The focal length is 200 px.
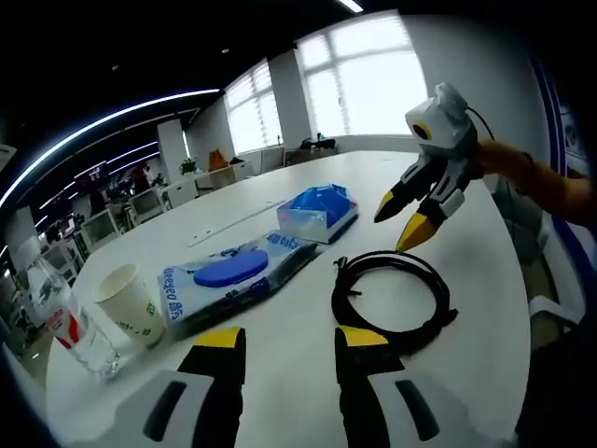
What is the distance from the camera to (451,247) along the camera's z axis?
0.739 feet

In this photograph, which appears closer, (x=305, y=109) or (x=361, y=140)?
(x=361, y=140)

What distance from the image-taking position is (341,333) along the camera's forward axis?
0.10 metres

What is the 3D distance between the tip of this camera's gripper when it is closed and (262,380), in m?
0.07

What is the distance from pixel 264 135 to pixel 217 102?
6.493 ft

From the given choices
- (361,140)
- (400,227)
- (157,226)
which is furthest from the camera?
(361,140)

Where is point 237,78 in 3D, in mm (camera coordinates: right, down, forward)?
(-1328, -3601, 3283)

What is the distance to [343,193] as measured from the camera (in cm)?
36.4

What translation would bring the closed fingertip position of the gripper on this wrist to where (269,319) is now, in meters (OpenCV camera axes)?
(-0.025, 0.034, 0.066)

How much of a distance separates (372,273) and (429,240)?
4.98 inches

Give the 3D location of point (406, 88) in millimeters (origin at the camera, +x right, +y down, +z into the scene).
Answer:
(1261, -1698, 1501)

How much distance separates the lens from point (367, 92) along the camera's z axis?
1889mm

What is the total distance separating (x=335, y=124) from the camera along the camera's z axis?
2476 mm

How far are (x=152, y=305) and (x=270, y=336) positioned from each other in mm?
137

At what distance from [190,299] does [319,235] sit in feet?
0.68

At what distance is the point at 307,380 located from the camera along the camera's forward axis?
0.12m

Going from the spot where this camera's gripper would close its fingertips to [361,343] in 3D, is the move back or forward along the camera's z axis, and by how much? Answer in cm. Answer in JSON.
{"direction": "back", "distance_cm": 4.4}

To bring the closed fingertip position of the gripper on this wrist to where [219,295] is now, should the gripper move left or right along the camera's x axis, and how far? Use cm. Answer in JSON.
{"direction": "left", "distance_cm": 8.1}

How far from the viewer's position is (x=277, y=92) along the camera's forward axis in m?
2.75

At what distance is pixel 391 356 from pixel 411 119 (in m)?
0.24

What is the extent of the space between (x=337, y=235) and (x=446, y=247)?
0.592 feet

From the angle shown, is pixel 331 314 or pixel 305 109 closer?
pixel 331 314

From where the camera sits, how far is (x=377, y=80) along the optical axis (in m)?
1.69

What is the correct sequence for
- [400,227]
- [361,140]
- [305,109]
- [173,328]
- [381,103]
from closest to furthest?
1. [173,328]
2. [400,227]
3. [381,103]
4. [361,140]
5. [305,109]

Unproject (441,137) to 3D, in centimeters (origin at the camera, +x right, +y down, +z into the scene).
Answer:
(15.7, -10.7, 14.9)

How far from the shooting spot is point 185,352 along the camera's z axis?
6.13 inches

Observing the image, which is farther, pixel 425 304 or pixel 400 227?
pixel 400 227
